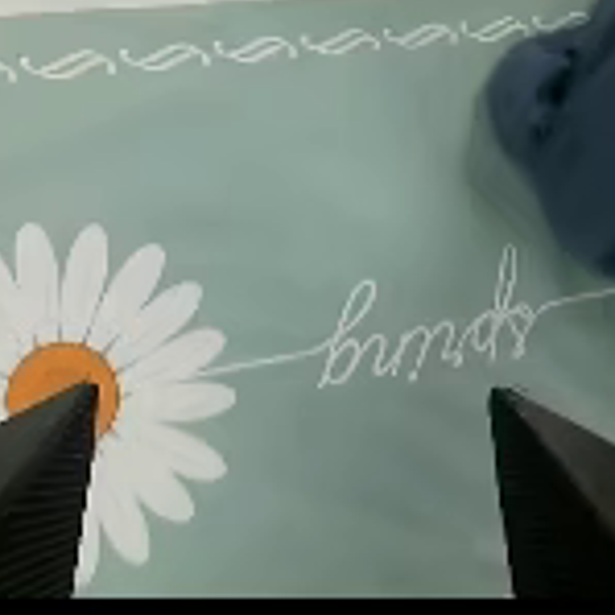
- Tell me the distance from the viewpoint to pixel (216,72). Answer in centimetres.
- ~36.4 cm.
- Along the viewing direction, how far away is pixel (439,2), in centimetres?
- ~39.8 cm.
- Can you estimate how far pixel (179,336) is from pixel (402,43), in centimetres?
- ~14.7 cm.
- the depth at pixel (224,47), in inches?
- ~14.4 in.
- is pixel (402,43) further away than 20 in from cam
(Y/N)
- N.
